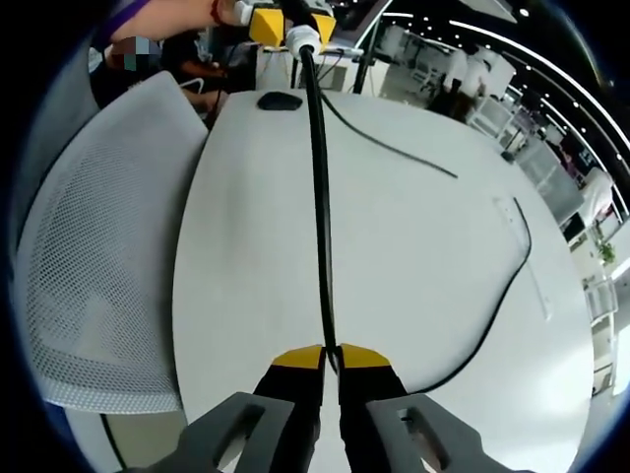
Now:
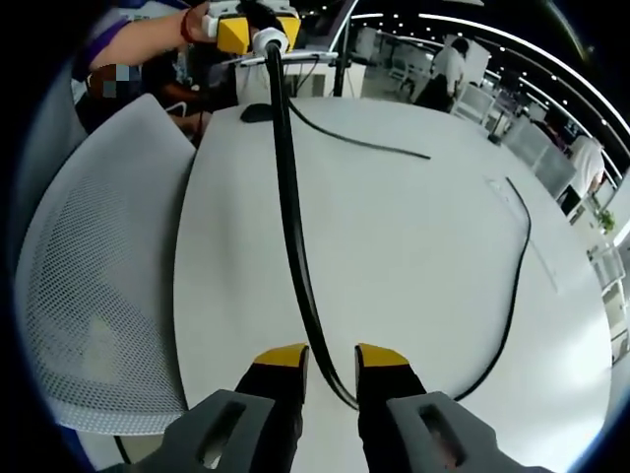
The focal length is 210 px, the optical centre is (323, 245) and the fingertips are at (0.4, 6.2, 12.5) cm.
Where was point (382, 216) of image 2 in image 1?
[388, 223]
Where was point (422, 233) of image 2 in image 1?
[424, 244]
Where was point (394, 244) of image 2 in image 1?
[395, 253]
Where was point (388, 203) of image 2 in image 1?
[395, 210]
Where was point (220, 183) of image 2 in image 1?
[231, 169]
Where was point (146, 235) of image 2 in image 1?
[151, 215]
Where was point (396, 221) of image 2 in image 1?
[400, 229]
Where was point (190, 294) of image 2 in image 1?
[190, 279]
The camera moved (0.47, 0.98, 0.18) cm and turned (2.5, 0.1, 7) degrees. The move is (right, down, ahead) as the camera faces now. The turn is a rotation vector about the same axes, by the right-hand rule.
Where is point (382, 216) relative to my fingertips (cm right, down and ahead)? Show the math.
Match in image 1: (388, 223)
Lens distortion: small
With the camera's turn undone = (388, 223) rotated by (-2.5, -0.1, -7) degrees = (385, 225)
Parallax in y = 225 - 216 = 9 px, too small to triangulate
Estimated depth ≈ 24.8 cm
Right of the camera ≈ 7.2 cm
Down from the camera ≈ -3.5 cm
Offset = (right, down, depth) - fingertips = (7.2, -3.5, 24.8) - (0.4, 6.2, 12.5) = (6.8, -9.7, 12.3) cm
Between the fingers? no
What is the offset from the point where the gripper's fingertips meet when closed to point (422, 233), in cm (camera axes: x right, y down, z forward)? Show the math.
Match in image 1: (424, 244)
Lens distortion: small
With the camera's turn undone = (424, 244) rotated by (-2.5, -0.1, -7) degrees = (423, 241)
Parallax in y = 241 - 233 = 8 px, too small to triangulate
Estimated depth ≈ 23.9 cm
Right of the camera ≈ 12.3 cm
Down from the camera ≈ -1.5 cm
Offset = (right, down, depth) - fingertips = (12.3, -1.5, 23.9) - (0.4, 6.2, 12.5) = (11.9, -7.7, 11.4) cm
Between the fingers? no
